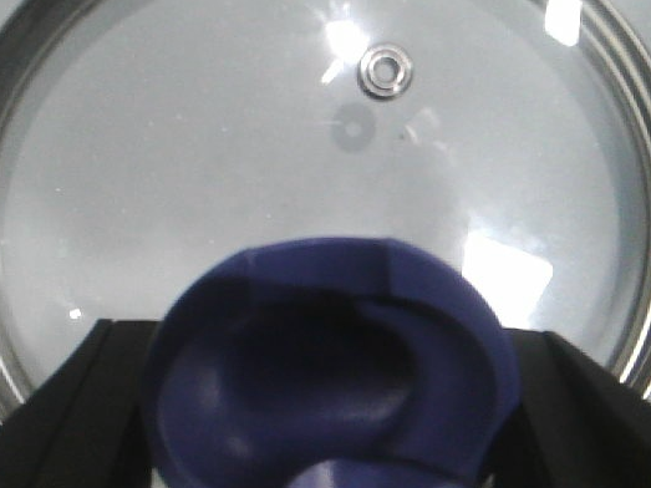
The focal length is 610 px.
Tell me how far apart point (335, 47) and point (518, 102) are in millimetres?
44

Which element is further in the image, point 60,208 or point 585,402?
point 60,208

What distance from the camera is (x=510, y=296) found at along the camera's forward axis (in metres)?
0.157

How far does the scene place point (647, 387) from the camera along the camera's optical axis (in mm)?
156

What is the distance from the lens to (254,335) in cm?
10.1

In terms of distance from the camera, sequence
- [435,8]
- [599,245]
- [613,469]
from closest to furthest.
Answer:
[613,469]
[435,8]
[599,245]

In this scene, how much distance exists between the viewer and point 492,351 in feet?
0.313

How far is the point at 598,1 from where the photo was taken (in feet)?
0.426

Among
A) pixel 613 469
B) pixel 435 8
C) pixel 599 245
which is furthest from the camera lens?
pixel 599 245

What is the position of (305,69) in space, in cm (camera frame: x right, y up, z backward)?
(-0.4, 3.9, -13.6)

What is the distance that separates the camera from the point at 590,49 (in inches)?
5.34

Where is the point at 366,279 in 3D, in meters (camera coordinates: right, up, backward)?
(0.006, -0.005, -0.094)

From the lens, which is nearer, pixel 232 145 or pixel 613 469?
pixel 613 469

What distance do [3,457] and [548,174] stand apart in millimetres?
124

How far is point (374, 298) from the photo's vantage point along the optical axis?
97mm

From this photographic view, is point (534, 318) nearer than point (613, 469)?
No

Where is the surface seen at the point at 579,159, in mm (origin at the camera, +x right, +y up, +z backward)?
(60, 20, -145)

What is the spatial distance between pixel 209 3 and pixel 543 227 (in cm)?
9.4

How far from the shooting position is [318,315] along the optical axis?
0.100 m

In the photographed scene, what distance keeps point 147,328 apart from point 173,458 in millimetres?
21

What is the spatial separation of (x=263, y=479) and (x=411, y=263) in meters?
0.047

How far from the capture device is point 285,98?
13.8 centimetres
